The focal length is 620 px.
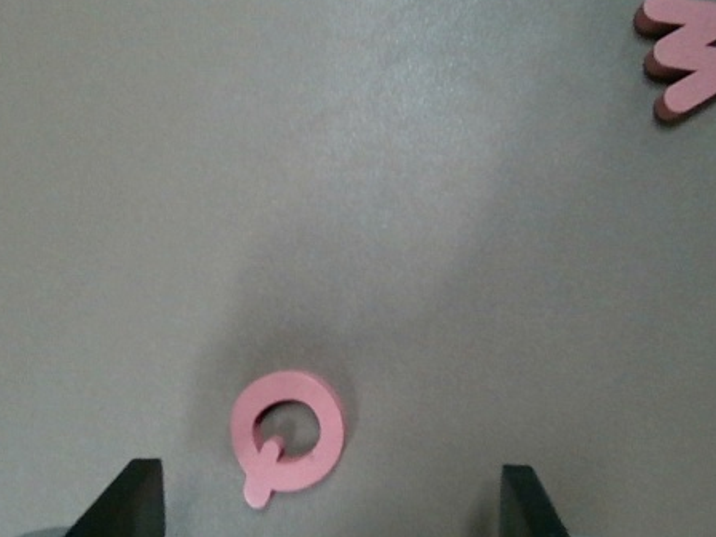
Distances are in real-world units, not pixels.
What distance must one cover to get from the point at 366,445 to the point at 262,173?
3.38 inches

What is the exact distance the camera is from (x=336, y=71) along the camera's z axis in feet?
0.620

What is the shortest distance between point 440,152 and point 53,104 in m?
0.121

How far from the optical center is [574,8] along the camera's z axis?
7.33 inches

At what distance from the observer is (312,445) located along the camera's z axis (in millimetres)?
179

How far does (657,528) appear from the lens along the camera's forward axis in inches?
6.76

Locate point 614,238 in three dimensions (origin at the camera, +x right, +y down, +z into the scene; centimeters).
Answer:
(7.5, -0.9, 17.9)

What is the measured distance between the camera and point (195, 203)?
7.39 inches

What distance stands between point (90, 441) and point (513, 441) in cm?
12.4

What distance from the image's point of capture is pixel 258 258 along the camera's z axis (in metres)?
0.185

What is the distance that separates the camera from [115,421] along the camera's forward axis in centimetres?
18.4

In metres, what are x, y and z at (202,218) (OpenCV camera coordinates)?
(-0.047, -0.015, 0.187)

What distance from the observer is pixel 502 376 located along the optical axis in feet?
0.583

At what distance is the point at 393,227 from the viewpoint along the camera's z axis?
18.4 centimetres

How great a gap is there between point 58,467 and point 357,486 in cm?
8.8

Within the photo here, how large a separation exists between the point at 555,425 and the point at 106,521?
0.388 ft

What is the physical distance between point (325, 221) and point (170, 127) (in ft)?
0.185

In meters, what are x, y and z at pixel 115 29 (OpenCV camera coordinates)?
(-0.076, -0.075, 0.194)
